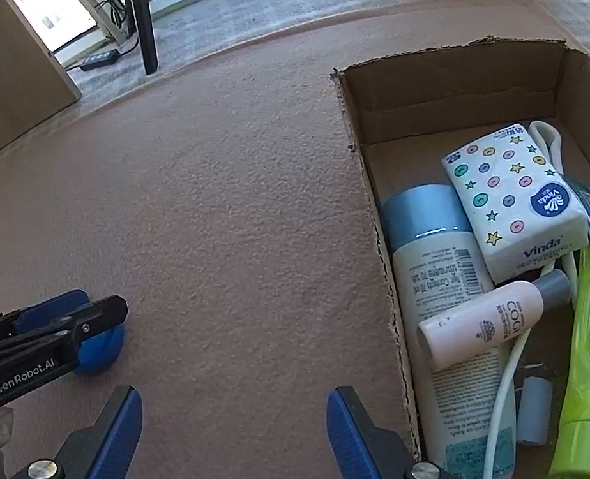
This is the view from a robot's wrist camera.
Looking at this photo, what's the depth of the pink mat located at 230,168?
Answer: I'd say 281 millimetres.
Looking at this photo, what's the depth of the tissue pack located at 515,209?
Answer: I'd say 156 millimetres.
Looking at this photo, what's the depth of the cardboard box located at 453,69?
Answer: I'd say 210 millimetres.
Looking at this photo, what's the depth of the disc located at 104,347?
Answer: I'd say 220 millimetres.
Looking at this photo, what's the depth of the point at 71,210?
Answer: I'd say 313 millimetres.
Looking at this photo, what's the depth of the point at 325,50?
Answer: I'd say 326 millimetres.
